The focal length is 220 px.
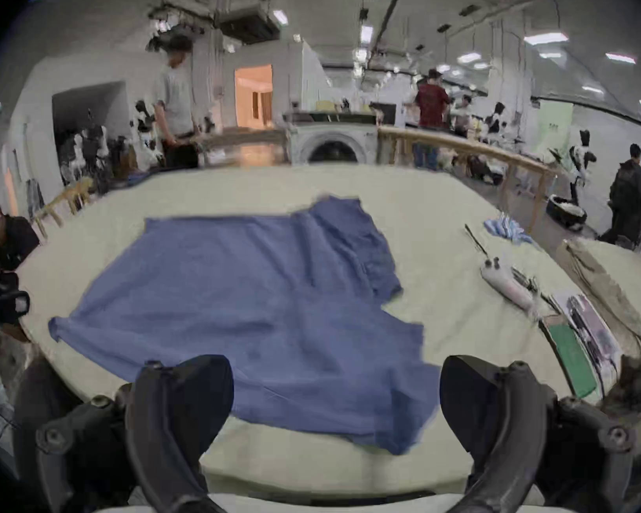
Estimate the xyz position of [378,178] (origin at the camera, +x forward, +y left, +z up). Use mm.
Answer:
(858, -234, 319)

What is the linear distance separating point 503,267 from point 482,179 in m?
4.09

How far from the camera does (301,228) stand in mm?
446

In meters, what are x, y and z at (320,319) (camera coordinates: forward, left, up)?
(0.276, 0.000, -0.079)

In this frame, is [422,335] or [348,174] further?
[348,174]

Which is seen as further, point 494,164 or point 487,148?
point 494,164

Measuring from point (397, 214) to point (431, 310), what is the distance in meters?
0.33

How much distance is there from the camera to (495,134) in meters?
2.68

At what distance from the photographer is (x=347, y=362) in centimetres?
22.4

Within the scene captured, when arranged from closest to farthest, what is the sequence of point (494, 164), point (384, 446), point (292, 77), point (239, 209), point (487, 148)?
point (384, 446) → point (239, 209) → point (487, 148) → point (494, 164) → point (292, 77)

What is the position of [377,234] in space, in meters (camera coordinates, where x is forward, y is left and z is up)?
(0.427, -0.112, 0.043)

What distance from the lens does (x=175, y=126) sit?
1413 millimetres

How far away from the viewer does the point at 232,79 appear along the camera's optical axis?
4.72 meters

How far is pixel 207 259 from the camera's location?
390 mm

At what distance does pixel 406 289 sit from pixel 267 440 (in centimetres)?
27.9

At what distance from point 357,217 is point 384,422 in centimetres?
38.8

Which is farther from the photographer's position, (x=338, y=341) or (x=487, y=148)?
(x=487, y=148)

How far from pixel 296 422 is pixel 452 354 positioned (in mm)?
204

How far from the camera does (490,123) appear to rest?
269.8 centimetres

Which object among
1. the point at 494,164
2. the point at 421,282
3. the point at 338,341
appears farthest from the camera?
the point at 494,164

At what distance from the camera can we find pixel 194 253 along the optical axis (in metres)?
0.40

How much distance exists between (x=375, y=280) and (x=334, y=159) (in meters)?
1.34

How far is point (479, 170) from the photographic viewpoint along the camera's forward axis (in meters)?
3.09
